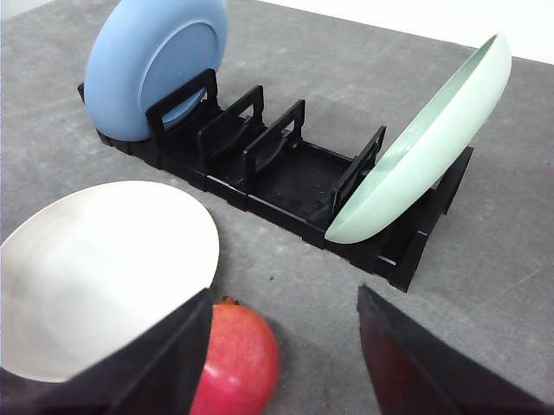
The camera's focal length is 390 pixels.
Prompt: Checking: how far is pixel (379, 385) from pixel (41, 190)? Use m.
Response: about 0.456 m

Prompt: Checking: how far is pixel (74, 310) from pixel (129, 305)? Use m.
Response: about 0.046 m

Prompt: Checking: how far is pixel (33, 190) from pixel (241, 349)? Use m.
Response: about 0.342 m

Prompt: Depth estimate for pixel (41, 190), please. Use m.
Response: about 0.442 m

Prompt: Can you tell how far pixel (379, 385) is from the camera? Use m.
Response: about 0.103 m

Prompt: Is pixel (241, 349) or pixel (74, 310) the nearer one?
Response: pixel (241, 349)

